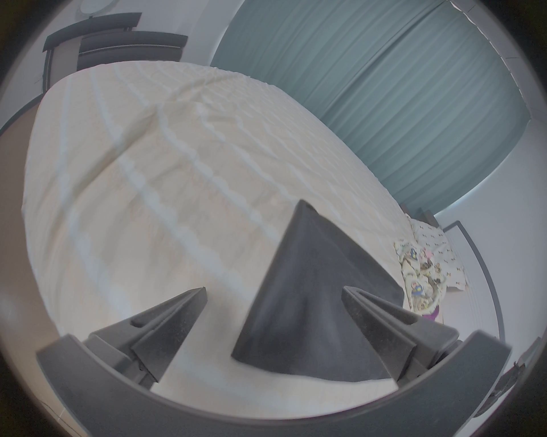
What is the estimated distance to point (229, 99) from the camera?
0.328m

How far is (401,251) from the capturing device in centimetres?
40.3

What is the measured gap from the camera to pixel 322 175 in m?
0.351

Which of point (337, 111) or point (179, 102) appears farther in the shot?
point (337, 111)

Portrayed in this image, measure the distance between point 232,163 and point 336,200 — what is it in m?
0.237

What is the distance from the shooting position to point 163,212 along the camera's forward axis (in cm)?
11.8

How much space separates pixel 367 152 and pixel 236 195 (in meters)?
1.576

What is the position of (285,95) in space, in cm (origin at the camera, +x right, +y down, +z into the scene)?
(8.8, -92.0, 90.2)

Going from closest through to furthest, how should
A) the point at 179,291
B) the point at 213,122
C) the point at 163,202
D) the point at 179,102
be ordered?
the point at 179,291 → the point at 163,202 → the point at 179,102 → the point at 213,122

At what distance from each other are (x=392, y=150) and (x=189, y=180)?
168.3 centimetres

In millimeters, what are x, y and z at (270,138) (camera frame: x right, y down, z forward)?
(-6, -184, 311)

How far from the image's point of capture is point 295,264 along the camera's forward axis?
0.147 metres

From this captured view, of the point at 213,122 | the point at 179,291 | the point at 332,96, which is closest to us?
the point at 179,291

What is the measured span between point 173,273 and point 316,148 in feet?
1.657

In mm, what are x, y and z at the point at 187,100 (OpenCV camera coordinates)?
(-175, -242, 224)

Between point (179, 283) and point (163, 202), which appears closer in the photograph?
point (179, 283)

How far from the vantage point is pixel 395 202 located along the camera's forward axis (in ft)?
3.362

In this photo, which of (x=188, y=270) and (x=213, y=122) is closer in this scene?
(x=188, y=270)

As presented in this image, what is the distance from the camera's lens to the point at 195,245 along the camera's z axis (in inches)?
4.78

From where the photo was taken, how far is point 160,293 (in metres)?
0.086

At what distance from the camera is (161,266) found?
9.6 centimetres

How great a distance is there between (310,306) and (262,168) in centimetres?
20.5

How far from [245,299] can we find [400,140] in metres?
1.720
